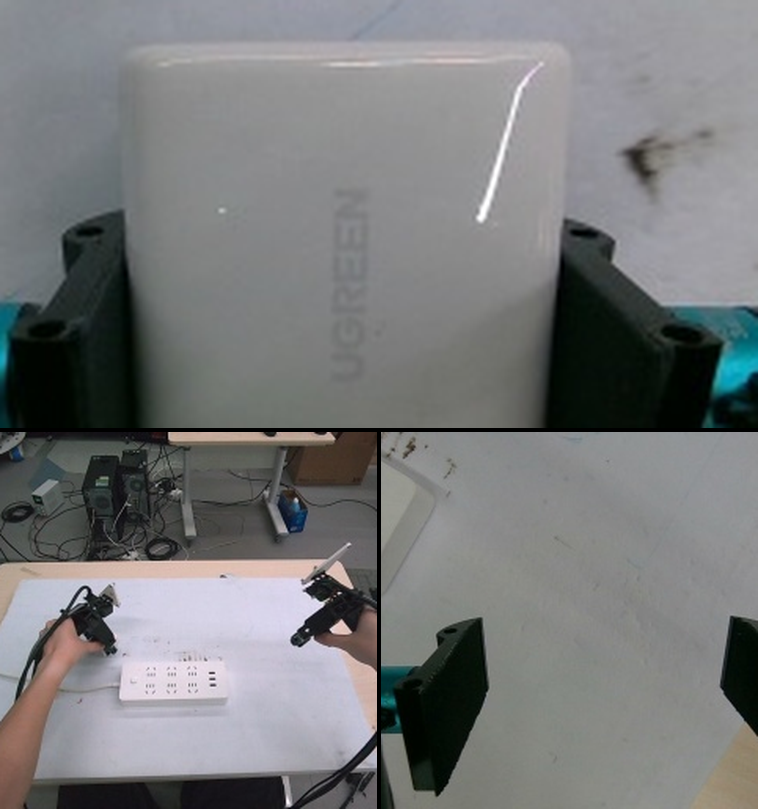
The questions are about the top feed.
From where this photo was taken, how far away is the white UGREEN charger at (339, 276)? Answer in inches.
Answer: roughly 3.2 in
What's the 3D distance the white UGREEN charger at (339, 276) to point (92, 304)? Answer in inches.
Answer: roughly 1.0 in
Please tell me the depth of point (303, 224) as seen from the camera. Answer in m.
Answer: roughly 0.080 m
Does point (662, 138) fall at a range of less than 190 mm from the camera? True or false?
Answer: true
